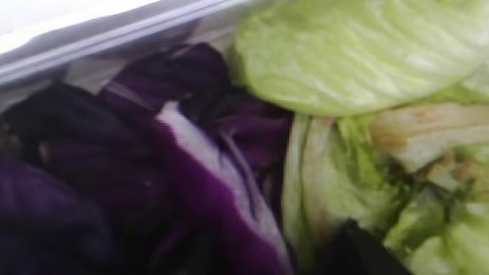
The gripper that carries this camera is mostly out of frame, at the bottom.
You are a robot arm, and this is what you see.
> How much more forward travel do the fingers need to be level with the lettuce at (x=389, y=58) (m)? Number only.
0.012
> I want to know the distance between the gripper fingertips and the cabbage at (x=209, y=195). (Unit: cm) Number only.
2.5
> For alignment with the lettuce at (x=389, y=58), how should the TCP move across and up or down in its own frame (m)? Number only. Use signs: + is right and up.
[0.025, 0.047]
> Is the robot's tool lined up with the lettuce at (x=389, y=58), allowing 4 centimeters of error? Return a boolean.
False
